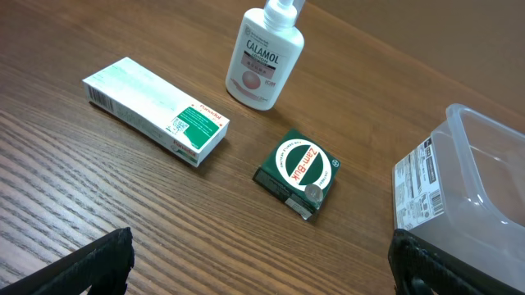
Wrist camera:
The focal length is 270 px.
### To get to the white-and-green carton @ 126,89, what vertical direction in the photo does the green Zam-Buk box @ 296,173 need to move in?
up

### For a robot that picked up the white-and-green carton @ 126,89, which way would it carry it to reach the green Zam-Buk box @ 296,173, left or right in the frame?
right

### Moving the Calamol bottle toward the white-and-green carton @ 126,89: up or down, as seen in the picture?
down

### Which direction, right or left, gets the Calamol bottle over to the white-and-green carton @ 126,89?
left

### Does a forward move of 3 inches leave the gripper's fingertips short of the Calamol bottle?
yes

